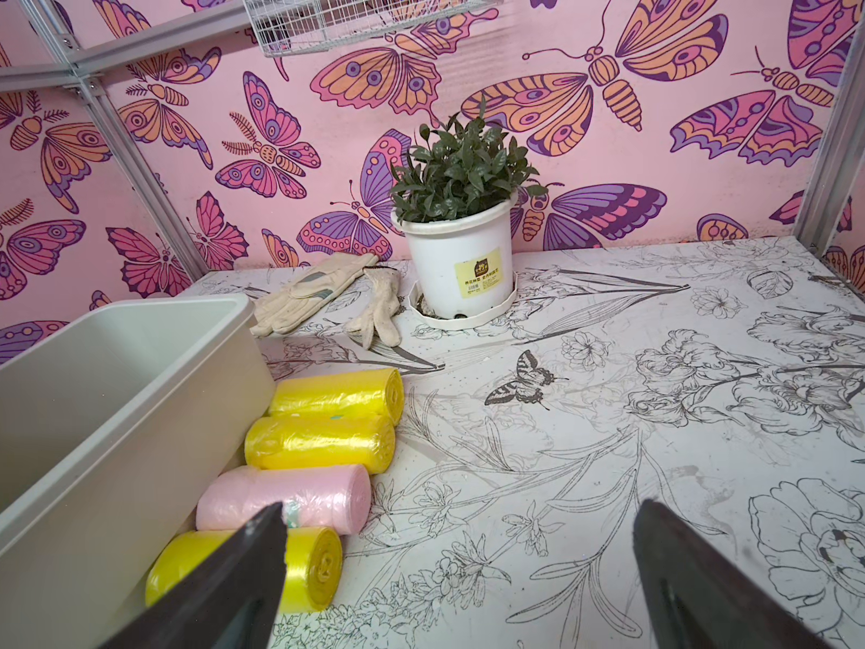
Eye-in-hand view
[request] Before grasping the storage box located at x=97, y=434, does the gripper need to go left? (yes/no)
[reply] yes
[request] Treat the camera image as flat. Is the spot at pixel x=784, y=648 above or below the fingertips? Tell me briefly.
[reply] In the camera image, the spot at pixel x=784, y=648 is below the fingertips.
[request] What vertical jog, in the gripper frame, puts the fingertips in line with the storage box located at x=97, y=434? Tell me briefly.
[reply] Move 7.6 cm down.
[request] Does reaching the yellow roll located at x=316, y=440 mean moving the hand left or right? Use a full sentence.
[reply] To line up with the yellow roll located at x=316, y=440, the gripper must shift left.
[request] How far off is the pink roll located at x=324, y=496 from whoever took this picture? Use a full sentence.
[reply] The pink roll located at x=324, y=496 appears at a camera distance of 28.4 cm.
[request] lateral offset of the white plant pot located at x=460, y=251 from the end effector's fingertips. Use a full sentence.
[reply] Lining my fingers up with the white plant pot takes a sideways move of 0.4 cm to the left.
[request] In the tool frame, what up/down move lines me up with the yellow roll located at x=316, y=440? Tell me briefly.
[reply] The gripper should go 15.0 cm down.
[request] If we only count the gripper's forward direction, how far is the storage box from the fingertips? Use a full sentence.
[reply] The along-axis distance from the fingertips to the storage box works out to 11.2 cm.
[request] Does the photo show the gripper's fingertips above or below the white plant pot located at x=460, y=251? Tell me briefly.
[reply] The gripper's fingertips appear below the white plant pot located at x=460, y=251 in the photo.
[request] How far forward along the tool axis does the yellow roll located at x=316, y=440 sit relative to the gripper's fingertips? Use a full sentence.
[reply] The yellow roll located at x=316, y=440 lies ahead of the gripper tips, along the gripper axis, by 18.5 cm.
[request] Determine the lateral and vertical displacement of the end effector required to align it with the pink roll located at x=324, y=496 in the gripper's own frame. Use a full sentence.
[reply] Move the gripper 10.8 cm to the left and 15.4 cm down.
